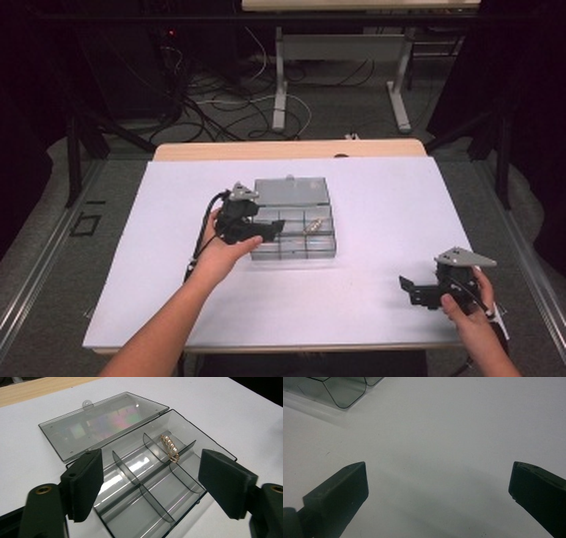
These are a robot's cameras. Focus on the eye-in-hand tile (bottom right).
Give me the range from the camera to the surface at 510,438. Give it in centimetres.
approximately 16.9 centimetres
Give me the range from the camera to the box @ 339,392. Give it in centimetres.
approximately 18.4 centimetres
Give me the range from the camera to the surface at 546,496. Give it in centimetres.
approximately 6.7 centimetres
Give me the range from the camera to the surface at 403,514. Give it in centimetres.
approximately 12.4 centimetres
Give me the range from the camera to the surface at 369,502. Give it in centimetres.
approximately 13.0 centimetres
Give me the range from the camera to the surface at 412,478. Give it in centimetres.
approximately 14.3 centimetres
